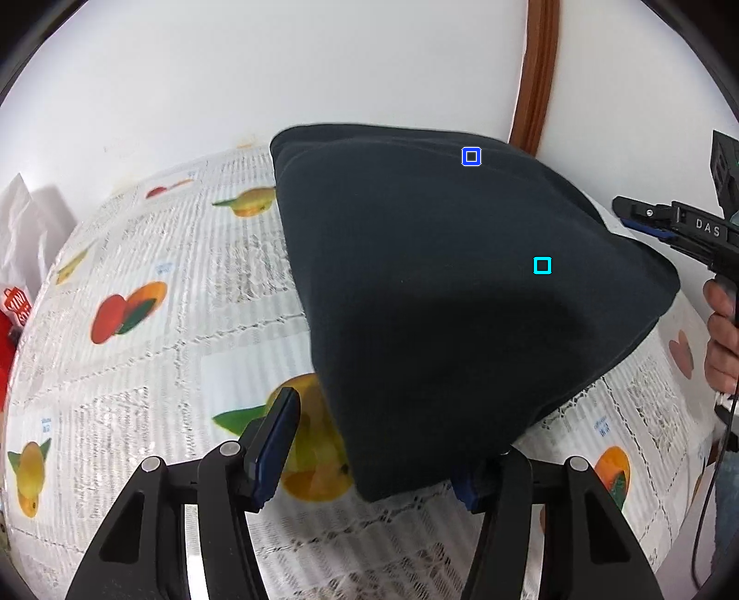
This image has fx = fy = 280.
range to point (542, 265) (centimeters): 9
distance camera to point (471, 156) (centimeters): 15
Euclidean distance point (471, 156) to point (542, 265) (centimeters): 11
